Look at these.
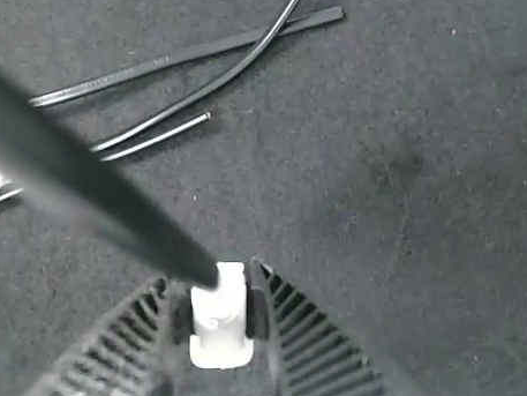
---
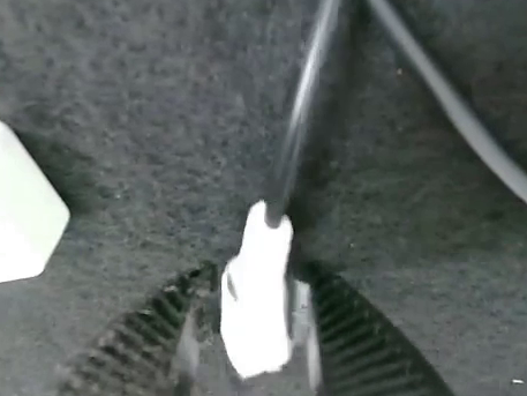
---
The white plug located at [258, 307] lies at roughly 4.7 inches from the camera.
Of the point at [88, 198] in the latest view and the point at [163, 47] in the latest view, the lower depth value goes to the point at [163, 47] in the latest view.
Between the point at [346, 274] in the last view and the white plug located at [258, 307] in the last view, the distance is 1.0 inches.
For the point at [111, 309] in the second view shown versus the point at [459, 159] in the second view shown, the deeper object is the point at [111, 309] in the second view shown.
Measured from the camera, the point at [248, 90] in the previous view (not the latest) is 7.7 inches away.
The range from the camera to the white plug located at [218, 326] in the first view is 4.6 inches.
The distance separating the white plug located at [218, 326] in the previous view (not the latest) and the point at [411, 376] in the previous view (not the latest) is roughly 3.3 inches.
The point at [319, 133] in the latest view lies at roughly 4.2 inches from the camera.
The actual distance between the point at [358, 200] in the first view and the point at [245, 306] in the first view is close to 3.0 inches.
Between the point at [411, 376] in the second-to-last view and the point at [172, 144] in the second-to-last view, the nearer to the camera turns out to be the point at [411, 376] in the second-to-last view.
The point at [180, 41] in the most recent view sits 3.8 inches from the camera.
